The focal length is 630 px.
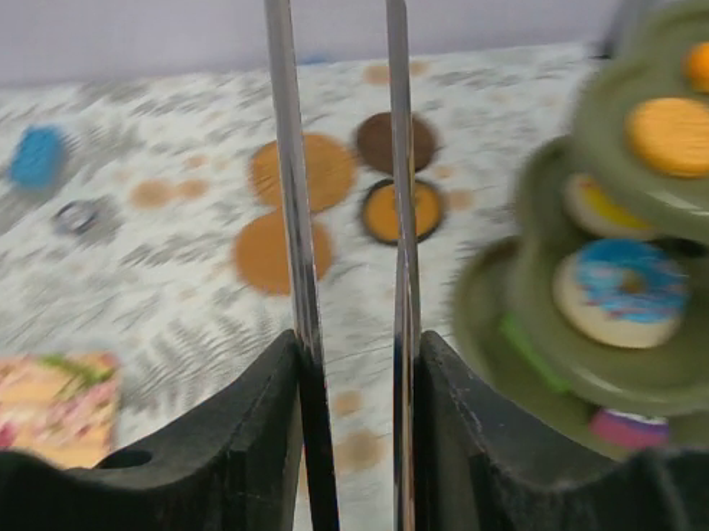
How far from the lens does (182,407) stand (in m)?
0.488

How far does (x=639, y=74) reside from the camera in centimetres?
32.6

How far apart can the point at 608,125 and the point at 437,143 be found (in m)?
0.355

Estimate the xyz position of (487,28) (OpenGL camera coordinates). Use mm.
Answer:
(157, 279, -729)

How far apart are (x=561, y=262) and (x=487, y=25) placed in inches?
17.29

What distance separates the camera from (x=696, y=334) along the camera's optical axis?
1.186 feet

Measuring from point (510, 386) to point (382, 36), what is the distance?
43.7 cm

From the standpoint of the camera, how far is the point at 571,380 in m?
0.347

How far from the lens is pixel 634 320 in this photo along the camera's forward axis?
342mm

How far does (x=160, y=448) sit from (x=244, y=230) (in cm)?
51.4

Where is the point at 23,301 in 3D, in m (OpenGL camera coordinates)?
(-0.288, -0.031, -0.545)

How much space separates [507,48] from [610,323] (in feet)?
1.618

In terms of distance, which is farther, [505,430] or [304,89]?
[304,89]

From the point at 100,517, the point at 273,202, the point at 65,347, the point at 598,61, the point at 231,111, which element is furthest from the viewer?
the point at 598,61

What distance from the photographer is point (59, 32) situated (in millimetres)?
662

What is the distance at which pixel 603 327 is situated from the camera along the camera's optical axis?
13.73 inches

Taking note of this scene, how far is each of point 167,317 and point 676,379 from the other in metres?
0.390

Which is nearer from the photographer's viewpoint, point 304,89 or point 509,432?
point 509,432

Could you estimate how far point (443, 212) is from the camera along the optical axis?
1.961 feet

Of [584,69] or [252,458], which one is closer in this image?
[252,458]

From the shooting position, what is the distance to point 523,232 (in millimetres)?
401

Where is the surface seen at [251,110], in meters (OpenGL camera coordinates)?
(-0.112, 0.170, -0.683)

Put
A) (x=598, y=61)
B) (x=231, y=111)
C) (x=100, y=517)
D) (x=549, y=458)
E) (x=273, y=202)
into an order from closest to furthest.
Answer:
(x=100, y=517), (x=549, y=458), (x=273, y=202), (x=231, y=111), (x=598, y=61)
